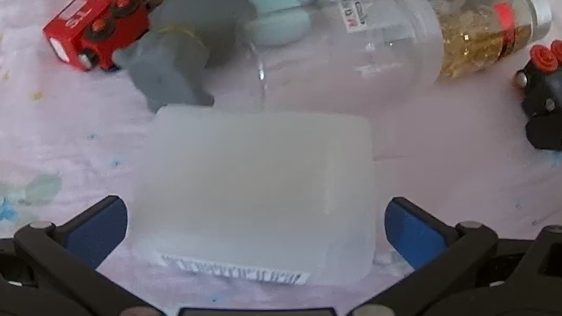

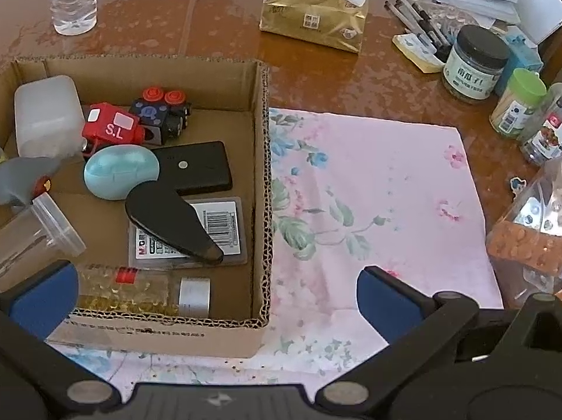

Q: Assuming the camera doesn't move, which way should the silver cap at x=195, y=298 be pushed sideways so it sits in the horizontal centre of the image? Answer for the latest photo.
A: right
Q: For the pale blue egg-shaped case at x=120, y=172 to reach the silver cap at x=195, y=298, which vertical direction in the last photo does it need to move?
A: down
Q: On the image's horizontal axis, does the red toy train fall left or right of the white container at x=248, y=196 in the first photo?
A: left
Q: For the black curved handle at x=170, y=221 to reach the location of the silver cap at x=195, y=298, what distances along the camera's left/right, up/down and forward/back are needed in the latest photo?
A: 0.021 meters to the right, 0.042 meters down and 0.050 meters back
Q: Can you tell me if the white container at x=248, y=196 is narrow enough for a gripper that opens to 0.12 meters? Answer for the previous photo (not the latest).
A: yes
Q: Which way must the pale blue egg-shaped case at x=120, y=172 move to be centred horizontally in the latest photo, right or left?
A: right
